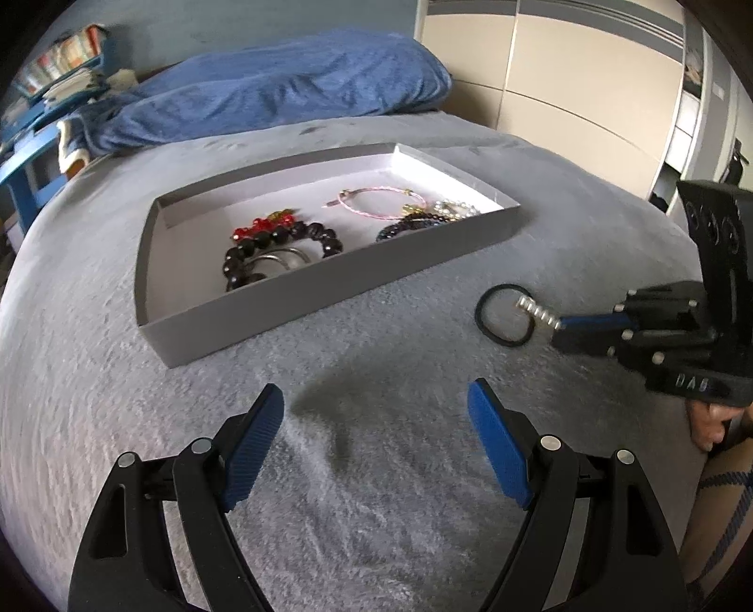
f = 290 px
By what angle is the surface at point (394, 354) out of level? About 0°.
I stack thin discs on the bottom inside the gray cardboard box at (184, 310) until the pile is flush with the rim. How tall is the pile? About 3 centimetres.
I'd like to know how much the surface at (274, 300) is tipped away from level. About 86°.
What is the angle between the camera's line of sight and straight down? About 45°.
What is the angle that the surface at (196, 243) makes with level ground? About 1°.
